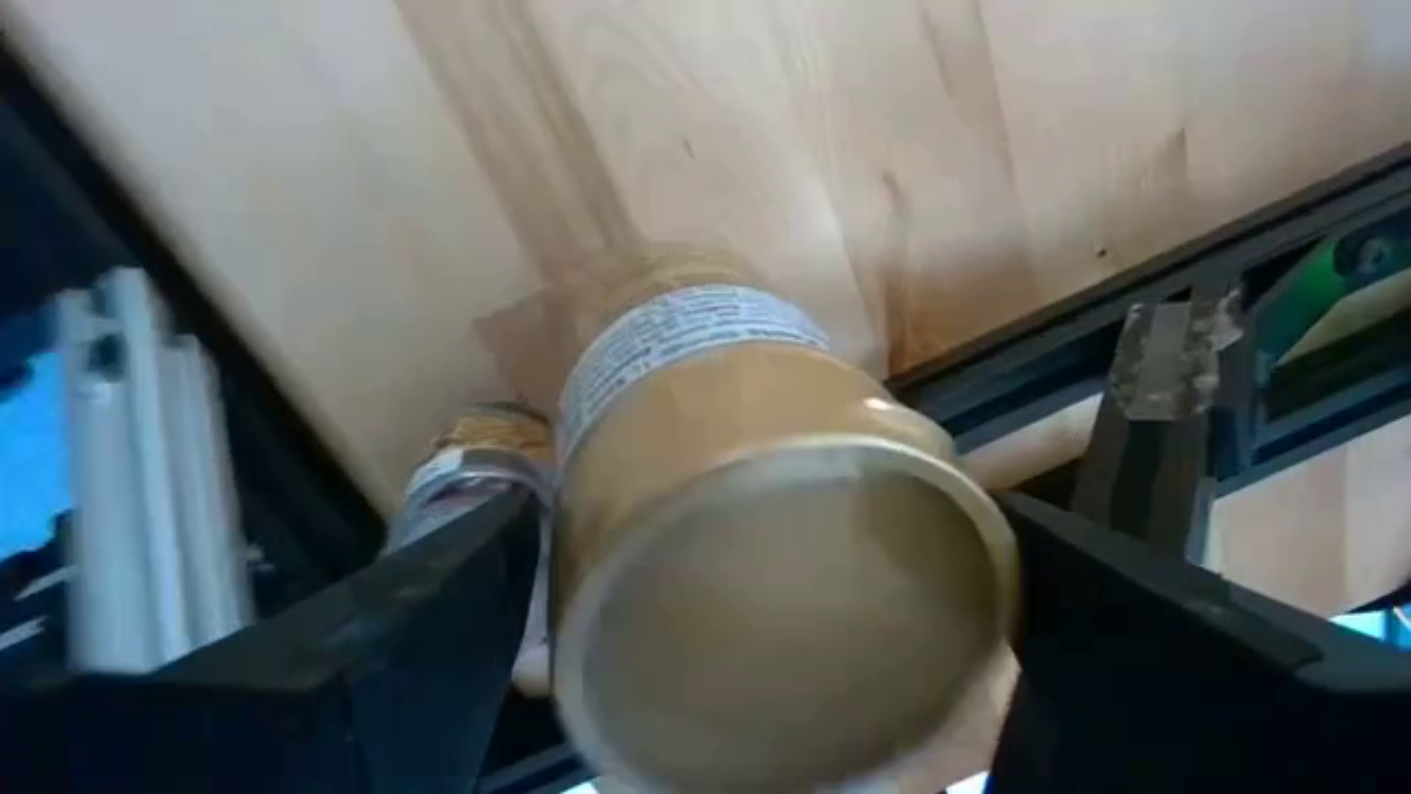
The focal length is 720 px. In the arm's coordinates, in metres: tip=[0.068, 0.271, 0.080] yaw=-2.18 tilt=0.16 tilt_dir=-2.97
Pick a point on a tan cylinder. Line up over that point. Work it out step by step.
Tan cylinder: at (761, 550)
Going straight down, the gripper lands at: (771, 517)
Offset right in the image ≈ -0.007 m
Offset up in the image ≈ 0.015 m (as if seen from straight overhead; perspective puts the point's pixel below the landing spot)
Image right, in the arm's axes = (cos(yaw), sin(yaw)) = (cos(-2.18), sin(-2.18)) = (-0.572, -0.820)
Image up, in the arm's axes = (-sin(yaw), cos(yaw)) = (0.820, -0.572)
Move = offset right · image right + offset up · image up = -0.007 · (-0.572, -0.820) + 0.015 · (0.820, -0.572) = (0.016, -0.003) m
Goal = tip + move = (0.068, 0.271) + (0.016, -0.003) = (0.084, 0.268) m
Distance to move = √(0.016² + (-0.003)²) = 0.016 m
Lined up before moving (within 0.02 m)? 0.016 < 0.02, so yes
